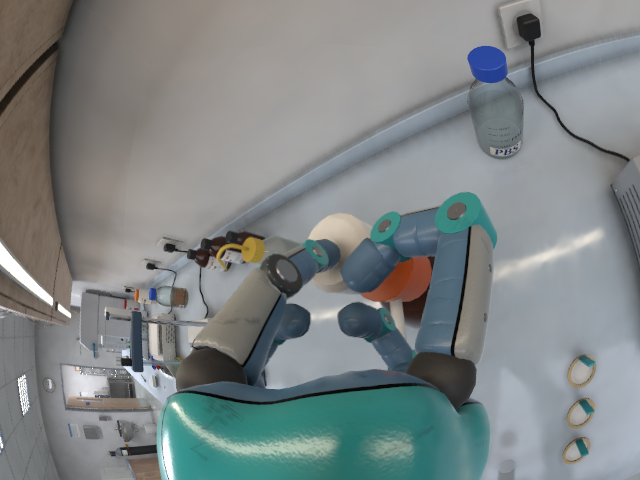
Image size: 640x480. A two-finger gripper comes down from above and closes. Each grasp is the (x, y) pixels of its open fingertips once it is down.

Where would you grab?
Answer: [[562, 479], [588, 430]]

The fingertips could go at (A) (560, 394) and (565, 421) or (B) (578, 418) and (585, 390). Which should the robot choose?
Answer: B

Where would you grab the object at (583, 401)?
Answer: [[583, 414], [588, 394]]

